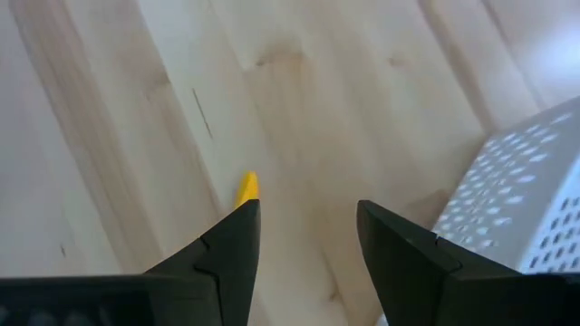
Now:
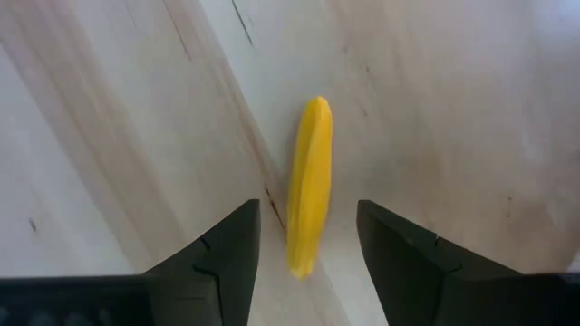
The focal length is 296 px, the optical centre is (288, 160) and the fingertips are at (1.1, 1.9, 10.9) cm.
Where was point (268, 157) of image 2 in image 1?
[219, 206]
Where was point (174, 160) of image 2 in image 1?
[160, 206]
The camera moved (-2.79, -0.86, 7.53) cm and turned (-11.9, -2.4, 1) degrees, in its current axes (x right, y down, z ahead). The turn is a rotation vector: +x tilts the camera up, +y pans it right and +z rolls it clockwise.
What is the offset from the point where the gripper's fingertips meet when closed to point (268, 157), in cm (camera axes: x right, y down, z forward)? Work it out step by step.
Match in image 1: (219, 206)
Lens distortion: small
With the camera's turn undone = (219, 206) rotated by (11.9, 2.4, -1) degrees = (233, 145)
Parallax in x = 233 − 268 = -35 px
Pixels from centre = 233 − 288 = -55 px
Depth = (focal length × move right − pixels from centre × move ahead) ÷ parallax = (296 × (-2.79) − (-55) × 7.53) ÷ (-35) = (-825.84 − (-414.15)) ÷ (-35) = -411.69 ÷ (-35) = 11.8 cm
Right of the camera = (x − centre x) × depth ÷ focal length = (268 − 288) × 11.8 ÷ 296 = -0.8 cm
Down from the camera = (y − centre y) × depth ÷ focal length = (157 − 160) × 11.8 ÷ 296 = -0.1 cm
From the fingertips = (right, down, depth) − fingertips = (-0.8, -0.1, 11.8) − (1.1, 1.9, 10.9) = (-1.9, -2.0, 0.9) cm
Between the fingers? no
